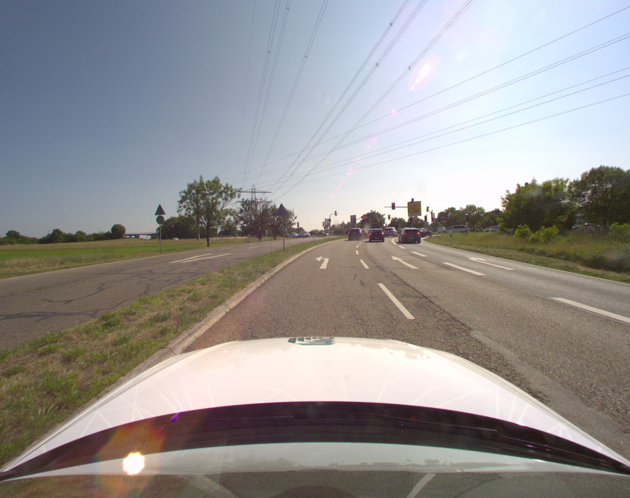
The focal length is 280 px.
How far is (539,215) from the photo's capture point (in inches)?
1420

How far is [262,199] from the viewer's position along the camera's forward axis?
40913mm

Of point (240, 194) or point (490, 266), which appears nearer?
point (490, 266)

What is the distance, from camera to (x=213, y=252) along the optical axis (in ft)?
62.7

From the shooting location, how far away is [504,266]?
11059 millimetres

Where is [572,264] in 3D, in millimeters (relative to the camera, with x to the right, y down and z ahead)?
(9165, 512, 10501)

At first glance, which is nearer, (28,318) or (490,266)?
(28,318)

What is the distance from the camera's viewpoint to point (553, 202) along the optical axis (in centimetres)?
3507

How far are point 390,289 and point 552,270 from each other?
696cm

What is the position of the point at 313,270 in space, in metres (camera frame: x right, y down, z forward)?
(-0.07, 0.74, 10.55)

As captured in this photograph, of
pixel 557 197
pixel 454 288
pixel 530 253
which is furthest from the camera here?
pixel 557 197

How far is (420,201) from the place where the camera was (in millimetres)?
53672

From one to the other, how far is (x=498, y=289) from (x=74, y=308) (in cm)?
931

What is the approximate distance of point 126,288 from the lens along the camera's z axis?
7.50m

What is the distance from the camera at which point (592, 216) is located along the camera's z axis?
38.2 meters

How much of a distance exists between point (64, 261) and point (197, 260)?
671cm

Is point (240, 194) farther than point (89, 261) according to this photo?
Yes

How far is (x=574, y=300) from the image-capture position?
6007 millimetres

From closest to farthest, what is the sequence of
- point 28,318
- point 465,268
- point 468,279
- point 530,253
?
point 28,318
point 468,279
point 465,268
point 530,253

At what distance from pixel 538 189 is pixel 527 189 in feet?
3.75

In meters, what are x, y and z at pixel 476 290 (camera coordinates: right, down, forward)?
(3.80, 0.96, 6.95)

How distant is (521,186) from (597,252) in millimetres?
31401

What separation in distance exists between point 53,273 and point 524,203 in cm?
4531
